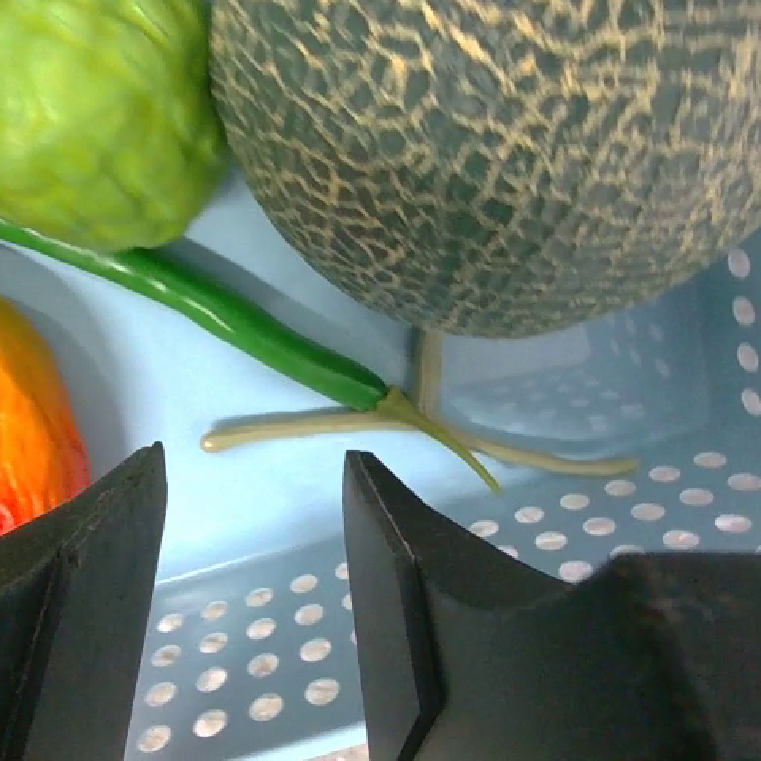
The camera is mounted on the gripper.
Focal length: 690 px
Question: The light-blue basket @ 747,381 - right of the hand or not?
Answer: Yes

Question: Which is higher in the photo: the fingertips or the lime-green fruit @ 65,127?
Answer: The lime-green fruit @ 65,127

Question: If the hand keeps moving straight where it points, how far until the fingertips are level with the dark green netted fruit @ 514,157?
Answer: 0.007m

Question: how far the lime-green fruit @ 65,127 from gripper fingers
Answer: 0.078m

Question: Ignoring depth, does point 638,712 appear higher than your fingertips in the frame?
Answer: No

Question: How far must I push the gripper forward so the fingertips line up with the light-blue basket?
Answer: 0.053m

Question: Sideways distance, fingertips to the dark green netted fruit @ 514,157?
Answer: 0.039m right

